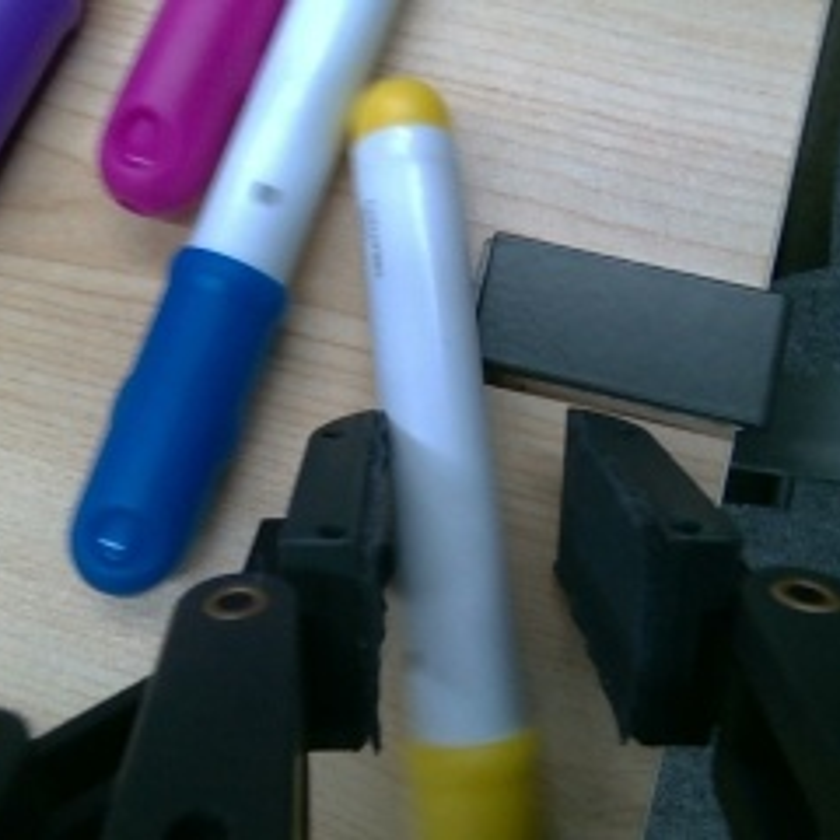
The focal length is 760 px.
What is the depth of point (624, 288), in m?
0.110
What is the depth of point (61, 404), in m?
0.116
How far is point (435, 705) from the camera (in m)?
0.098
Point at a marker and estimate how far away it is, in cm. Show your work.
Pixel: (183, 393)
Edge pixels: (173, 268), (281, 308)
Size in the image = sqrt((281 - 173)^2 + (308 - 268)^2) = 115 px
Physical size ≈ 1.6 cm
Depth = focal length * physical size / size in the image = 760 * 1.6 / 115 = 10.6 cm
